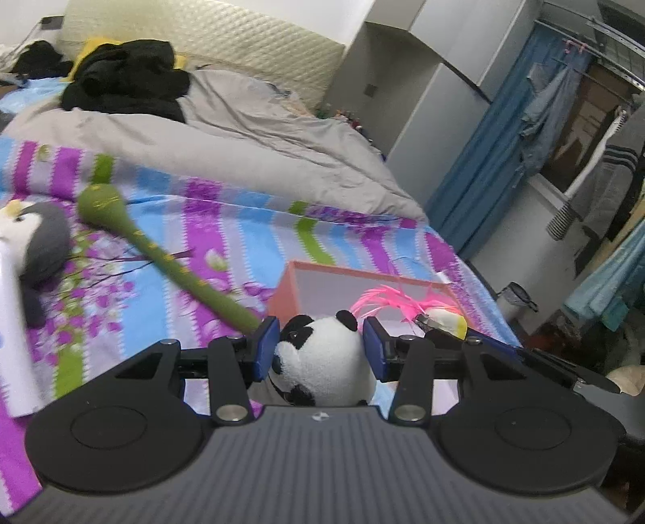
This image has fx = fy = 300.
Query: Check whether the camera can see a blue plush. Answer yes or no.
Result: no
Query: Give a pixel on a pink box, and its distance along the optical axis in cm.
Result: (282, 290), 43.0 cm
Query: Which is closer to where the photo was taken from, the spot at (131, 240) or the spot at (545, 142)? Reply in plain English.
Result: In the depth comparison of the spot at (131, 240) and the spot at (545, 142), the closer one is the spot at (131, 240).
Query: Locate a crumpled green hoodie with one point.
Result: There isn't a crumpled green hoodie in this view.
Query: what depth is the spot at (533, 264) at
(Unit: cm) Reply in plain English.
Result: The spot at (533, 264) appears at a camera distance of 189.5 cm.
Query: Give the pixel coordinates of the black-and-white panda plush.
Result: (323, 359)
